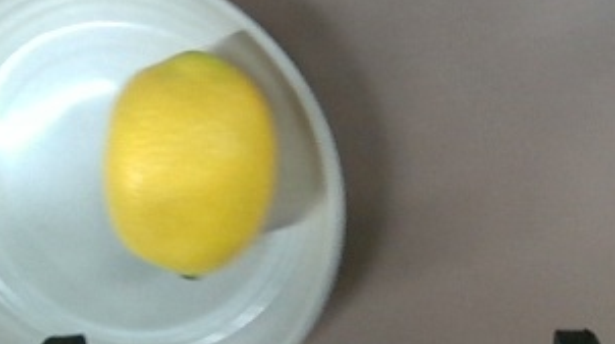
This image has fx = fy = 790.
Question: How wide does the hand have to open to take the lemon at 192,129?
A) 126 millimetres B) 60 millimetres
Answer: B

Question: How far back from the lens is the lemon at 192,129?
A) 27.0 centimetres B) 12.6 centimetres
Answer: A

